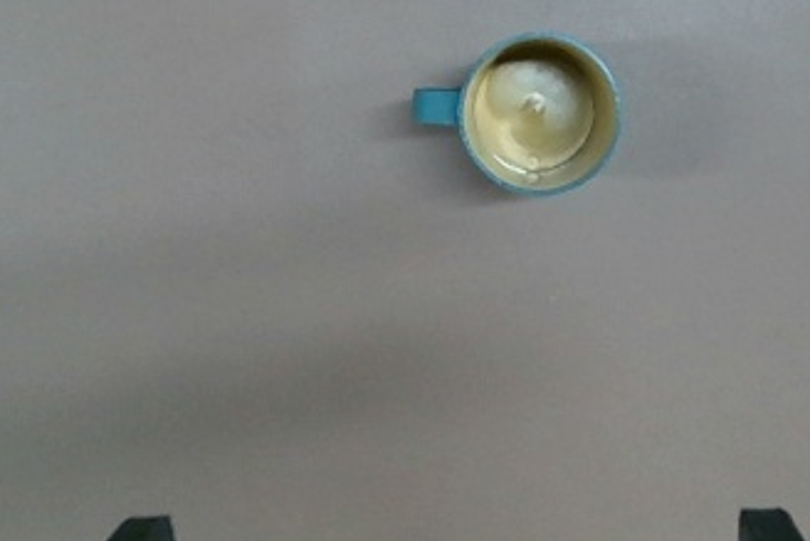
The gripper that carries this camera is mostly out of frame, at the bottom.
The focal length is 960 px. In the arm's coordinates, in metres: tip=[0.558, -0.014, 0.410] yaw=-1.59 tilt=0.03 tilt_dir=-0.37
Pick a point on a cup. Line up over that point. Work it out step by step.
Cup: pixel (534, 109)
Spot straight below the gripper: (491, 217)
Error right in the image ≈ 0.027 m
Error up in the image ≈ 0.066 m
Image right, in the arm's axes = (cos(yaw), sin(yaw)) = (cos(-1.59), sin(-1.59)) = (-0.019, -1.000)
Image up, in the arm's axes = (-sin(yaw), cos(yaw)) = (1.000, -0.019)
Move = error right × image right + error up × image up = 0.027 × (-0.019, -1.000) + 0.066 × (1.000, -0.019) = (0.065, -0.028) m
New position = tip + move = (0.558, -0.014) + (0.065, -0.028) = (0.623, -0.042) m
Length of the move = √(0.065² + (-0.028)²) = 0.071 m
Lined up already (within 0.02 m)? 0.071 ≥ 0.02, so no
